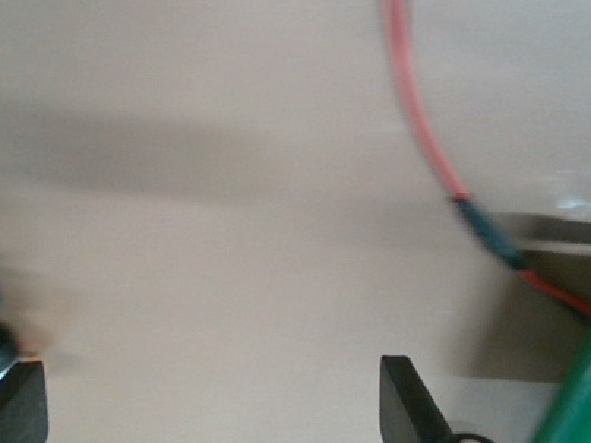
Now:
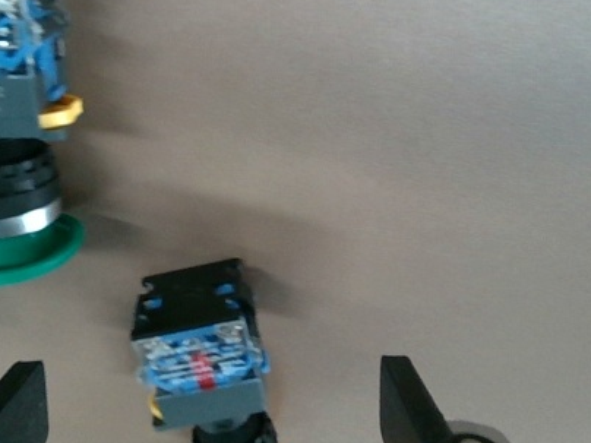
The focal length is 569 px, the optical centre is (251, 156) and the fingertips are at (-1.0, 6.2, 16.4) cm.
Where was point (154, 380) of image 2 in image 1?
out of view
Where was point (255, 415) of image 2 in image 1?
out of view
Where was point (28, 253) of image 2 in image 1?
out of view
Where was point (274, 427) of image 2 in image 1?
[14, 336]
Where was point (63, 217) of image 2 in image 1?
out of view
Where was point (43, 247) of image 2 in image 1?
out of view
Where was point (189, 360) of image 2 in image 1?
out of view
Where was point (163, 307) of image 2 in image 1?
out of view
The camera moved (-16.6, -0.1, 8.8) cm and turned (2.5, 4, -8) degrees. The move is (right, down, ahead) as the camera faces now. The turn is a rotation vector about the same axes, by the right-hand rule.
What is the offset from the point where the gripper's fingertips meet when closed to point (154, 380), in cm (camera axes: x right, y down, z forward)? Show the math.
Match in image 1: out of view, so can't triangulate
Depth by eye ≈ 16.5 cm
Right of the camera = (x - centre x) * depth / focal length = (154 - 251) * 16.5 / 569 = -2.8 cm
Down from the camera = (y - centre y) * depth / focal length = (380 - 156) * 16.5 / 569 = 6.5 cm
From the fingertips = (right, down, depth) - fingertips = (-2.8, 6.5, 16.5) - (-1.0, 6.2, 16.4) = (-1.8, 0.3, 0.1) cm
Between the fingers? yes
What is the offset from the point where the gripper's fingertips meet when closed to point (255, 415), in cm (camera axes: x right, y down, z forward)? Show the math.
Match in image 1: out of view, so can't triangulate
Depth by eye ≈ 18.5 cm
Right of the camera = (x - centre x) * depth / focal length = (255 - 251) * 18.5 / 569 = 0.1 cm
Down from the camera = (y - centre y) * depth / focal length = (415 - 156) * 18.5 / 569 = 8.4 cm
From the fingertips = (right, down, depth) - fingertips = (0.1, 8.4, 18.5) - (-1.0, 6.2, 16.4) = (1.1, 2.2, 2.1) cm
Between the fingers? no
